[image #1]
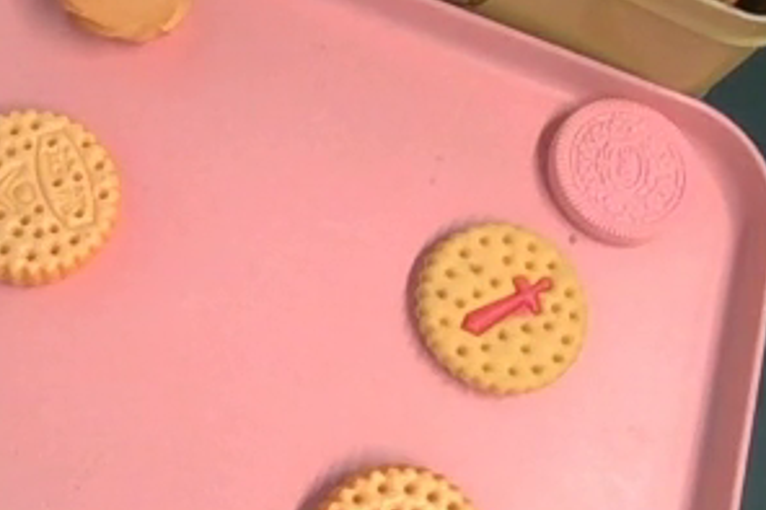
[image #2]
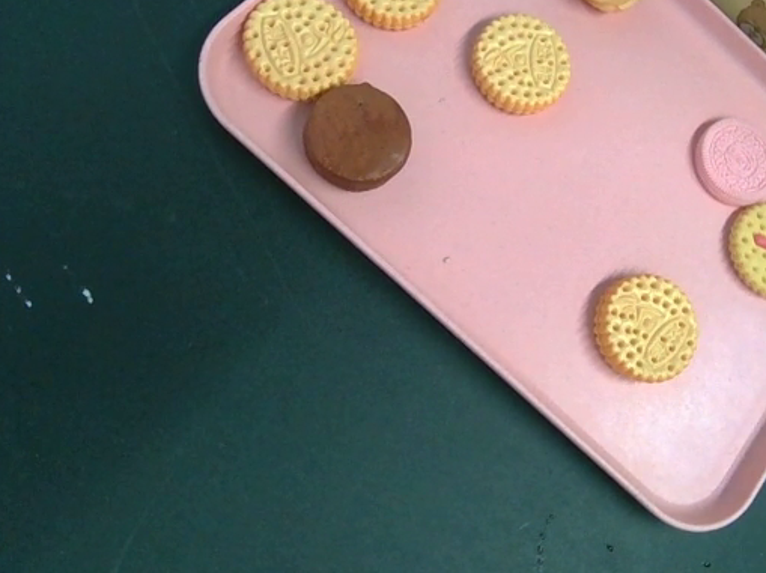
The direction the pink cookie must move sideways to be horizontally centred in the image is left.
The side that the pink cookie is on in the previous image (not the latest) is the right.
